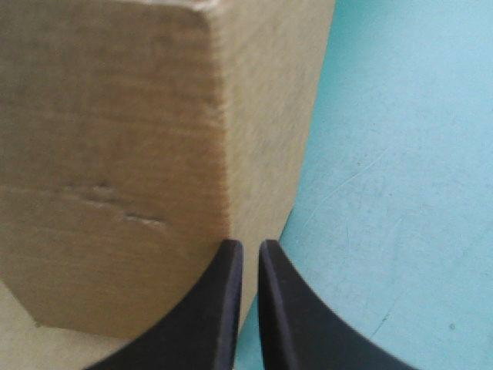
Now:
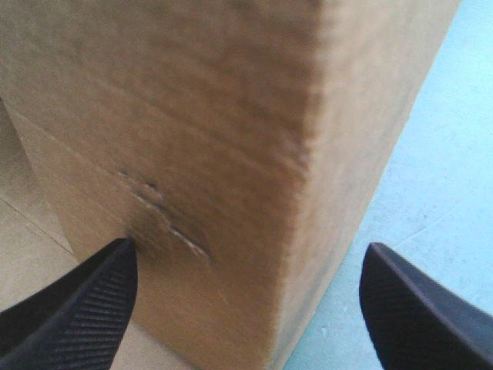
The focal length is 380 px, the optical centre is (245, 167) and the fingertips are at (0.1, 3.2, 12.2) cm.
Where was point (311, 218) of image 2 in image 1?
[236, 161]
